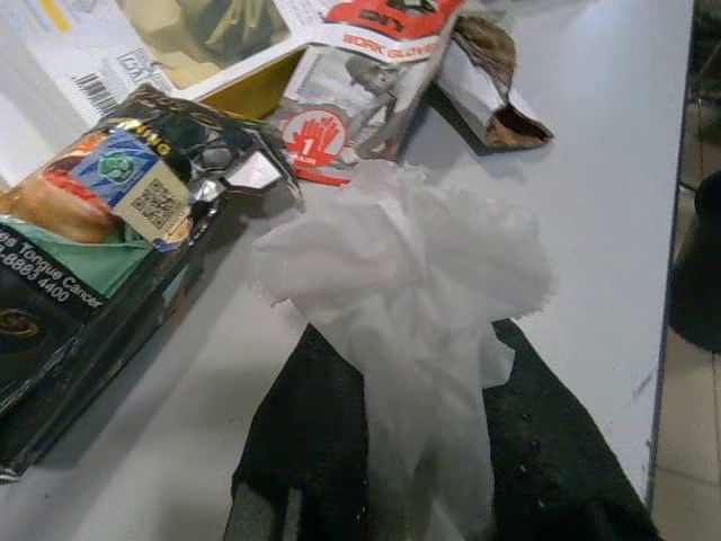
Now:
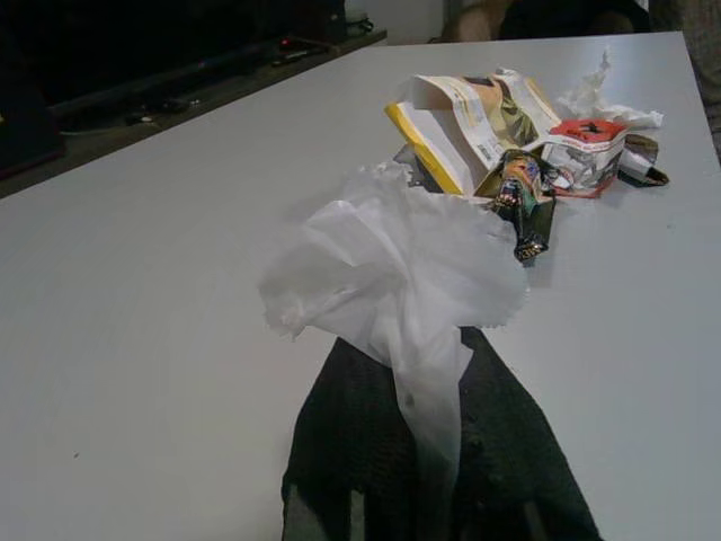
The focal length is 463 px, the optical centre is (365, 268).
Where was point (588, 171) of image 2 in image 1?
[378, 116]
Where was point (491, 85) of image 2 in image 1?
out of view
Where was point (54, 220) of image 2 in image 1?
out of view
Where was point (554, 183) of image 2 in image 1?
[230, 177]
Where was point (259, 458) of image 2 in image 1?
out of view
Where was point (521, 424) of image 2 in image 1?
on the gripper
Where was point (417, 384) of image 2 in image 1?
moved
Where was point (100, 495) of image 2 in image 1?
out of view
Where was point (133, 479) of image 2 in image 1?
out of view
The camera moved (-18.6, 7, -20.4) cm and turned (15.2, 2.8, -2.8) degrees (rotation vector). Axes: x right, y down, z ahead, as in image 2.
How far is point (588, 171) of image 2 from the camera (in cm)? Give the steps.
Match in image 1: (378, 116)
Lens distortion: small
With the camera's turn undone = (378, 116) rotated by (-15.2, -2.8, 2.8) degrees = (359, 244)
Disparity in x = 359 − 588 = -229 px
Pixels from centre = 359 − 365 = -6 px
Depth = (focal length × move right − pixels from centre × move ahead) ÷ disparity = (463 × (-18.6) − (-6) × (-20.4)) ÷ (-229) = (-8611.8 − 122.4) ÷ (-229) = -8734.2 ÷ (-229) = 38.1 cm
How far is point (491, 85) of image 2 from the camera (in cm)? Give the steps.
Match in image 1: out of view, so can't triangulate
Depth ≈ 38.7 cm
